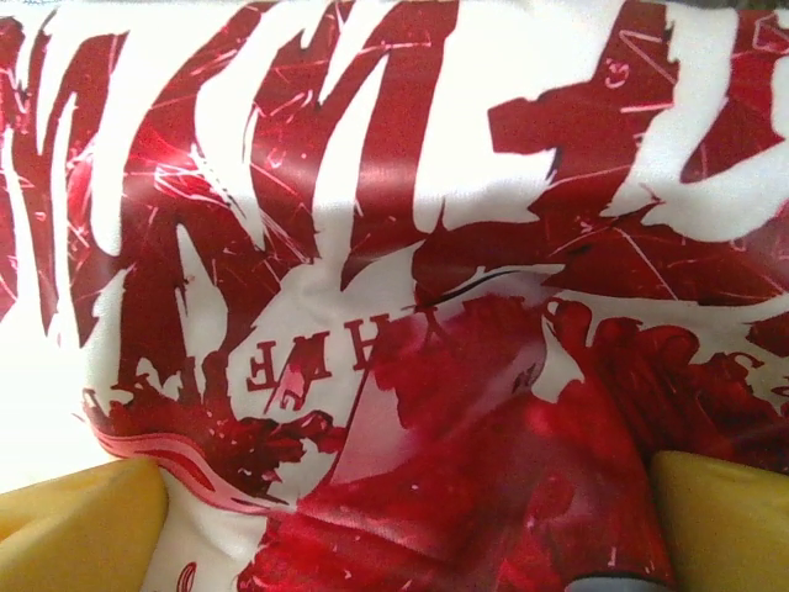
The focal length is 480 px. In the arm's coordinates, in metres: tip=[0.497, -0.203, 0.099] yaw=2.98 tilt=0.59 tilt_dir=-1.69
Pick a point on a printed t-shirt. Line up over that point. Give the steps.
Printed t-shirt: pixel (407, 406)
Where the gripper would land: (404, 479)
Offset right in the picture ≈ 0.002 m
Offset up in the picture ≈ 0.014 m
Picture right, in the arm's axes = (cos(yaw), sin(yaw)) = (cos(2.98), sin(2.98)) = (-0.987, 0.161)
Picture up, in the arm's axes = (-sin(yaw), cos(yaw)) = (-0.161, -0.987)
Move = offset right * picture right + offset up * picture up = 0.002 * (-0.987, 0.161) + 0.014 * (-0.161, -0.987) = (-0.004, -0.013) m
Target = tip + move = (0.497, -0.203) + (-0.004, -0.013) = (0.493, -0.216) m
Distance to move = sqrt((-0.004)^2 + (-0.013)^2) = 0.014 m
Lined up to begin with (within 0.02 m)? 0.014 < 0.02, so yes
